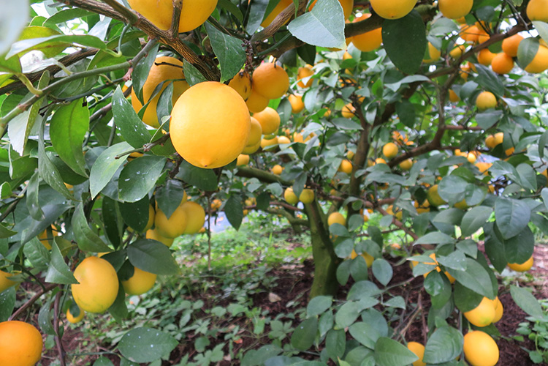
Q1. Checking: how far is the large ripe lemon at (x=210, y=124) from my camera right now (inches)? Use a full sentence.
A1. The estimated depth of the large ripe lemon at (x=210, y=124) from the camera is 13.2 inches.

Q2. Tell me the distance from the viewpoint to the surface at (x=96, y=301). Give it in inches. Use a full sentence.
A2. From the lens, the surface at (x=96, y=301) is about 21.9 inches away.

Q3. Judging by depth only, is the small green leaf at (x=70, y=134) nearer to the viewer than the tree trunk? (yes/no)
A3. yes

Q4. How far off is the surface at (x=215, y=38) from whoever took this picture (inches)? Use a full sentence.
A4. Seen from the camera, the surface at (x=215, y=38) lies at a depth of 13.7 inches.

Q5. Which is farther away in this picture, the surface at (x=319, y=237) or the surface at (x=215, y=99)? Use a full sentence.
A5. In terms of distance to the camera, between the surface at (x=319, y=237) and the surface at (x=215, y=99) the larger belongs to the surface at (x=319, y=237).

